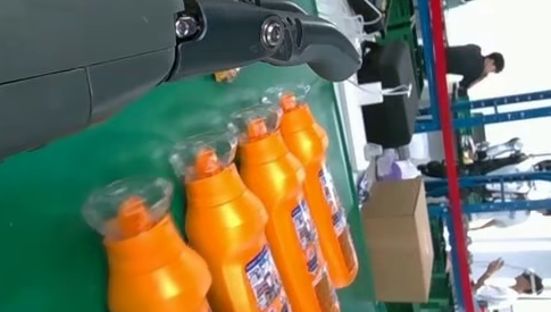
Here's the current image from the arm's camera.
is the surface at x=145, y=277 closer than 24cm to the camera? No.
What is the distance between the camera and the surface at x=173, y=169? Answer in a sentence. The estimated depth of the surface at x=173, y=169 from the camera is 43.4cm.
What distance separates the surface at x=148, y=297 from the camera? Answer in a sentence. The photo places the surface at x=148, y=297 at a depth of 31.6cm.
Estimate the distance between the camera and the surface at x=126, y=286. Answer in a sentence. The range from the camera to the surface at x=126, y=286 is 31.7cm.
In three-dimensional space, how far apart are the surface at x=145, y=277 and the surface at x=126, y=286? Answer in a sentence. The vector from the surface at x=145, y=277 to the surface at x=126, y=286 has a length of 1.5cm.
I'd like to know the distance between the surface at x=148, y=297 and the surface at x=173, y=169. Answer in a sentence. The real-world distance between the surface at x=148, y=297 and the surface at x=173, y=169 is approximately 14.4cm.
